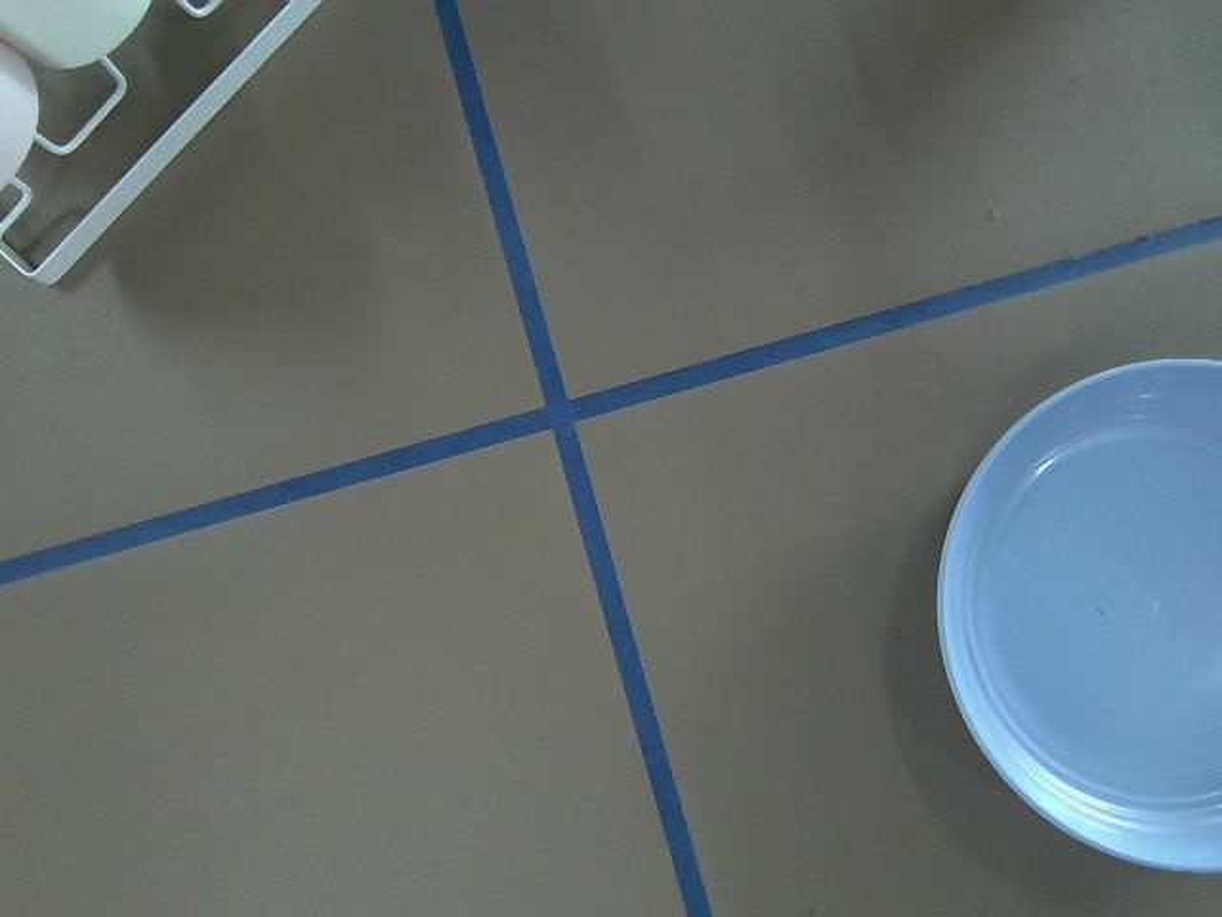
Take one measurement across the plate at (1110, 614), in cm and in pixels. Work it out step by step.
Physical size: about 18.0 cm
Edges: (1079, 383), (1079, 839)
Size in pixels = 839 - 383 = 456 px
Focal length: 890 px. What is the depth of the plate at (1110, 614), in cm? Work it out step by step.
Distance = focal length * physical size / size in pixels = 890 * 18.0 / 456 = 35.1 cm
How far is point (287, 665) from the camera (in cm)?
37.4
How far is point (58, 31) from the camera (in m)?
0.296
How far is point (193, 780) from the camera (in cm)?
37.1
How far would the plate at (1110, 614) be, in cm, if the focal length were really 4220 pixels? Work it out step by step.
Distance = focal length * physical size / size in pixels = 4220 * 18.0 / 456 = 166.6 cm
